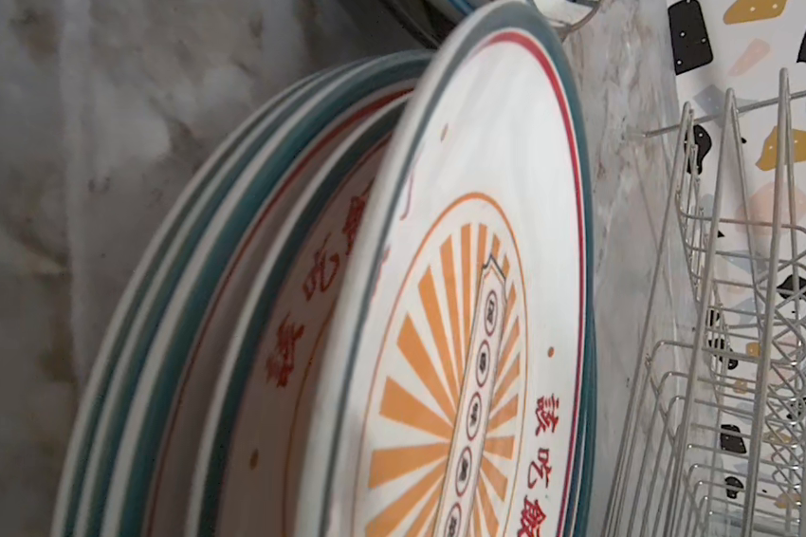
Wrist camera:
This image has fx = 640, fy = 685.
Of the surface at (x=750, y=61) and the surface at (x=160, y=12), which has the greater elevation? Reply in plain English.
The surface at (x=750, y=61) is higher.

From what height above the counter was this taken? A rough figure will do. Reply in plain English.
It's 0.11m up.

